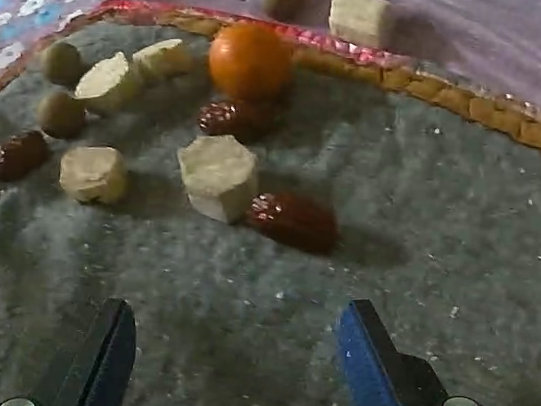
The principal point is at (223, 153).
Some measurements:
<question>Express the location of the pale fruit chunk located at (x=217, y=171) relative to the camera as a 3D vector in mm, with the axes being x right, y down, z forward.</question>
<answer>(-4, -5, 182)</answer>
